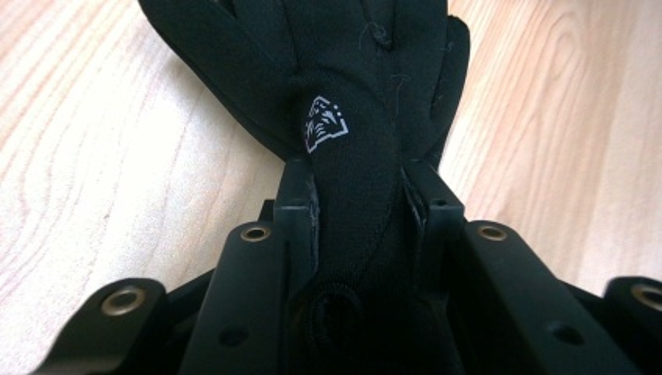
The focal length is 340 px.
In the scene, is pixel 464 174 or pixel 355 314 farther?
pixel 464 174

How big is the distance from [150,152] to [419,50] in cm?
10.3

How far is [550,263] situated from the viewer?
139 mm

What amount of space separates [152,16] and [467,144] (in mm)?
125

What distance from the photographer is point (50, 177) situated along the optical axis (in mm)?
109

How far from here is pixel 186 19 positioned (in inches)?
3.93

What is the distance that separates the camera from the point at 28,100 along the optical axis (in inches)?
4.44

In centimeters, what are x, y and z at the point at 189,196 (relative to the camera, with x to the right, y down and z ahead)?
(-4.9, 0.3, 11.6)

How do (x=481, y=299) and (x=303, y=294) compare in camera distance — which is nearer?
(x=481, y=299)

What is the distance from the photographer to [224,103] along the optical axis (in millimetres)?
116

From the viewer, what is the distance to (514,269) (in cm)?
6.4

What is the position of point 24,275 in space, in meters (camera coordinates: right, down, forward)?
(-0.092, 0.026, 0.101)

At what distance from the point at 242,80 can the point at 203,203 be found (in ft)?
0.143

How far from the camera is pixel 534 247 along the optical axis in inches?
5.47

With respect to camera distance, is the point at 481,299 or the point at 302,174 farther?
the point at 302,174

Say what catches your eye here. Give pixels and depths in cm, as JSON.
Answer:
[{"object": "glove", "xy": [352, 117], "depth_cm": 9.9}]

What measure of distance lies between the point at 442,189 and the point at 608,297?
39 millimetres

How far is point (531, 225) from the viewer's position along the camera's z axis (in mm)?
141
